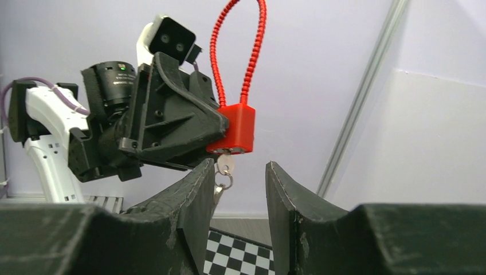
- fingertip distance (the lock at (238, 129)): 3 cm.
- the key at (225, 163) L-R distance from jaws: Left: 1 cm.
